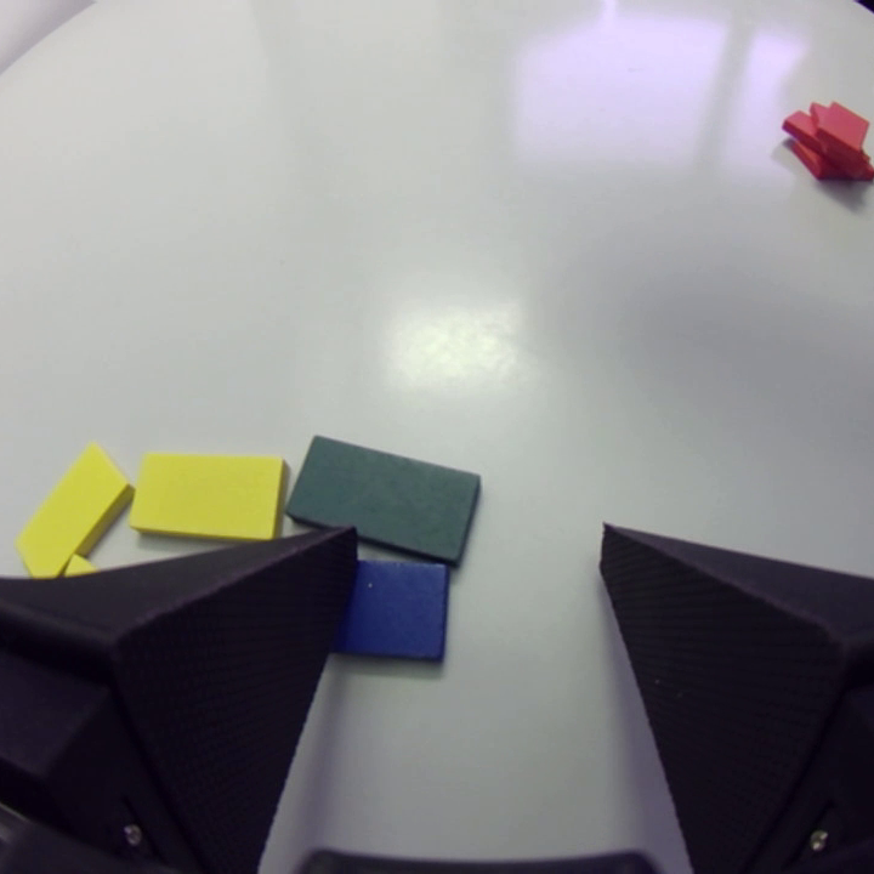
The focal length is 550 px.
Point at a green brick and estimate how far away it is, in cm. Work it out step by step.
Position in the image: (404, 499)
Edges: (372, 542), (393, 456)
Size in the image = √((393 - 372)² + (542 - 456)²) = 89 px
True size ≈ 2.1 cm
Distance = focal length · true size / size in the image = 550 · 2.1 / 89 = 13.0 cm
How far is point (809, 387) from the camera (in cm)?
14.1
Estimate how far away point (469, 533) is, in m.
0.123
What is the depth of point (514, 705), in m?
0.104
